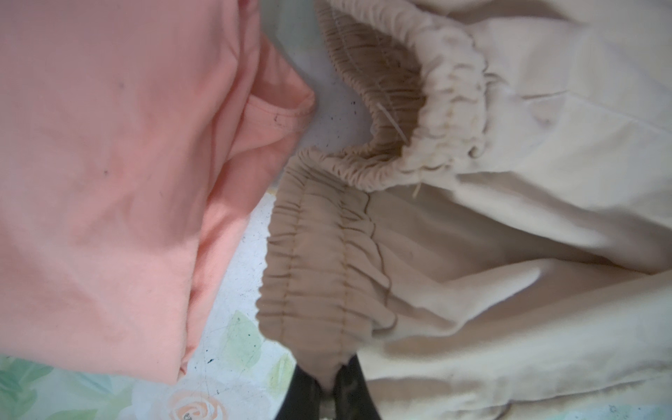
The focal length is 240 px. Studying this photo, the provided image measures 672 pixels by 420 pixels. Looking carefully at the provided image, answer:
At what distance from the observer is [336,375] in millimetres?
68

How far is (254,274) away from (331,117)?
108 mm

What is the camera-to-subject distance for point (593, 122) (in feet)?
0.336

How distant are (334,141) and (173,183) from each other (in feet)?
0.284

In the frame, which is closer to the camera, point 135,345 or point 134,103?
point 134,103

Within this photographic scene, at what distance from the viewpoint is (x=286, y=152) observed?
0.136 metres

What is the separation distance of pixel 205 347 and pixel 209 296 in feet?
0.161

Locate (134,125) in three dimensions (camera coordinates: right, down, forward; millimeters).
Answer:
(-85, -32, 104)

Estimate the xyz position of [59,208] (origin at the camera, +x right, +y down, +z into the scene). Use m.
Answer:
(-0.126, 0.003, 0.111)

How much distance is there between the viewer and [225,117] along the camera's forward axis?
4.46 inches

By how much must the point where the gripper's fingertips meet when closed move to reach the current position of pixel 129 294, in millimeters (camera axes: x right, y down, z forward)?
(-98, -8, 23)

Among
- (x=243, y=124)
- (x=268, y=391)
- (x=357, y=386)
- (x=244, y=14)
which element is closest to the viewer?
(x=357, y=386)

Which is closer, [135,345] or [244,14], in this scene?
[244,14]

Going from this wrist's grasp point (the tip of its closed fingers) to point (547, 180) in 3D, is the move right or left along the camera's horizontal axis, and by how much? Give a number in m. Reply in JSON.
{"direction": "right", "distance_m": 0.110}

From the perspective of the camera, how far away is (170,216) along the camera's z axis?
108 mm

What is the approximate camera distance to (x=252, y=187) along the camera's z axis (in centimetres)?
13.2

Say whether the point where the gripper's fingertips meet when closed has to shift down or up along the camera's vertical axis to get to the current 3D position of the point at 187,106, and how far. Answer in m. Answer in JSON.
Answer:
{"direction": "up", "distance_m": 0.090}

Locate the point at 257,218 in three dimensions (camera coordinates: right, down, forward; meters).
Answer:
(-0.045, 0.009, 0.150)

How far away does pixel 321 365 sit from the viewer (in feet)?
0.229

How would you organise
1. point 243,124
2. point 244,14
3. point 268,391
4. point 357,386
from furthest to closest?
point 268,391, point 243,124, point 244,14, point 357,386

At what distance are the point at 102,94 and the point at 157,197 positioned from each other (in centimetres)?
4.6

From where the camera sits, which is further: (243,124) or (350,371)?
(243,124)

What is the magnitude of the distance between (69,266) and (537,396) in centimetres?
28.6

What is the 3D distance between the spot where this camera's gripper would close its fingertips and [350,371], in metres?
0.027

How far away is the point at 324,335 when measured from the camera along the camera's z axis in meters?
0.076

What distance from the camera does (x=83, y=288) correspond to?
119mm
